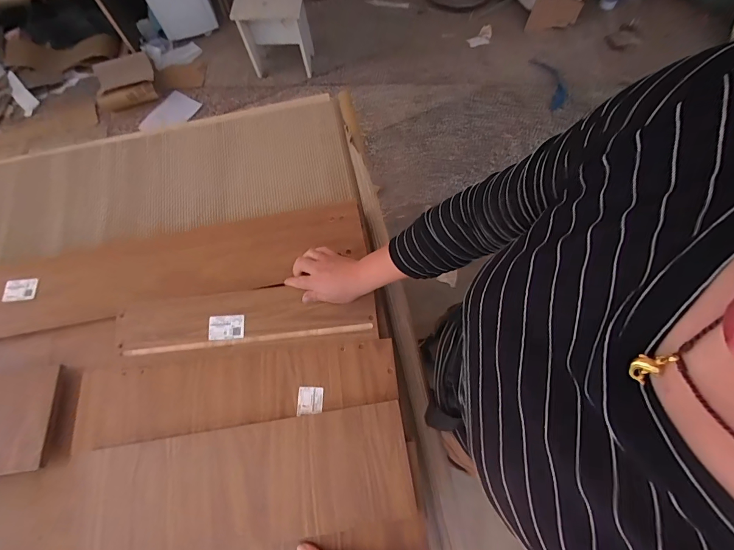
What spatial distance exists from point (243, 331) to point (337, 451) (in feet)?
0.814

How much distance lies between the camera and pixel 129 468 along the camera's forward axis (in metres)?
0.553

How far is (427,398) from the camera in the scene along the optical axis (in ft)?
2.039

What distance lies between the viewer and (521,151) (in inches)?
67.45

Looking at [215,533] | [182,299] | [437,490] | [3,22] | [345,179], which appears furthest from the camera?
[3,22]

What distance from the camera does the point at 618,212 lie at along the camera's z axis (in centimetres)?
22.9

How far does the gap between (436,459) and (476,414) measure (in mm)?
358

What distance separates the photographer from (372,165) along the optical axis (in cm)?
167.1

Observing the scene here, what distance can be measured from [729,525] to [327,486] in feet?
1.546

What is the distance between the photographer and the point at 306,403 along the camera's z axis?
1.917 feet

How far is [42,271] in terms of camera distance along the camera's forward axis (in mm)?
681

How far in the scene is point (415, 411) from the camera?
61.0 centimetres

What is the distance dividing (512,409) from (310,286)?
40.7cm

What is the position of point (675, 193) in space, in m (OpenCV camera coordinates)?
(0.174, -0.046, 0.206)

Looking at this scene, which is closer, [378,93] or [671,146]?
[671,146]

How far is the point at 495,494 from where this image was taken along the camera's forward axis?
0.271 m

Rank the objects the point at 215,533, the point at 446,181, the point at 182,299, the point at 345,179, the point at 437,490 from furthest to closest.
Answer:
1. the point at 446,181
2. the point at 345,179
3. the point at 182,299
4. the point at 437,490
5. the point at 215,533

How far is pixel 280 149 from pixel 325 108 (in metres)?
0.137

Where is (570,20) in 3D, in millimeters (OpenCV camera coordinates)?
(1069, -1334, 1915)

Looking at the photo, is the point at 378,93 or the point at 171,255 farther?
the point at 378,93

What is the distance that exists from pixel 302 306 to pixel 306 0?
2.130 m

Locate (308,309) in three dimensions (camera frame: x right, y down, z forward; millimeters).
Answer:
(-101, 59, 627)
